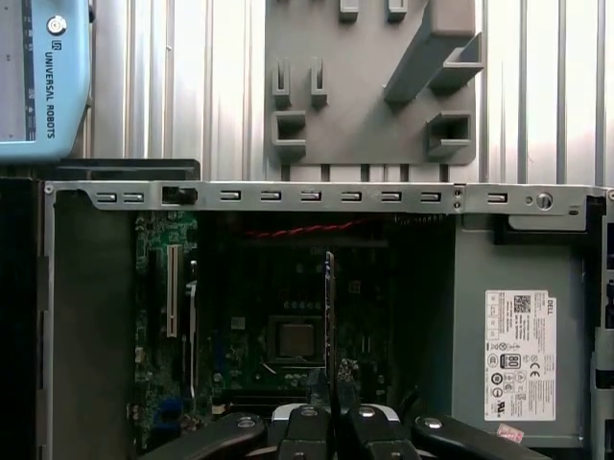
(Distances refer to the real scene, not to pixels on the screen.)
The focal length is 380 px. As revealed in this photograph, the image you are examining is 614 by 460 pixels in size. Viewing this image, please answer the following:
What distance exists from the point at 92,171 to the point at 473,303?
0.242 m

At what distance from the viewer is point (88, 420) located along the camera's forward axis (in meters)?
0.277

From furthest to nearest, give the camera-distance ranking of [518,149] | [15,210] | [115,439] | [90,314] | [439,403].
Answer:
[518,149] > [115,439] > [90,314] > [439,403] > [15,210]

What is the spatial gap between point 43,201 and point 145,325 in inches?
7.12

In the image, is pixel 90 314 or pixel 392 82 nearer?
pixel 90 314

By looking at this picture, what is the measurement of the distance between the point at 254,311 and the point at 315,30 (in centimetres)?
28.1

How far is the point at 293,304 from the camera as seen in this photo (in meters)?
0.357

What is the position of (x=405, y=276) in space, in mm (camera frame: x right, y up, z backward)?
(90, -37, -342)

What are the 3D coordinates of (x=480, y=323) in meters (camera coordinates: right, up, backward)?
(0.103, -0.052, -0.224)

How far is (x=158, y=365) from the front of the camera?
1.185 ft

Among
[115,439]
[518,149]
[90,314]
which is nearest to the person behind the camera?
[90,314]

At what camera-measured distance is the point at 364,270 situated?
363mm

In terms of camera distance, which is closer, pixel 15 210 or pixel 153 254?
pixel 15 210

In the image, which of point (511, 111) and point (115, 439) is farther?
point (511, 111)

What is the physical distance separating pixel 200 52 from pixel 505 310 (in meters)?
0.354

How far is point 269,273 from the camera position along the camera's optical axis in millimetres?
363

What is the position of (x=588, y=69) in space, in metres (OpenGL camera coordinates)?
(0.284, 0.167, -0.378)

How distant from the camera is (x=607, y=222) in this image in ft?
0.701

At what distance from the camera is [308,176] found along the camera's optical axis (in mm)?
377

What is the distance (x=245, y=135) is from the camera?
0.377m

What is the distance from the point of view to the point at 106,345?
1.020ft

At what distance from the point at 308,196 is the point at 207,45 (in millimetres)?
259

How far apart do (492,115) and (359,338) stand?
258 mm
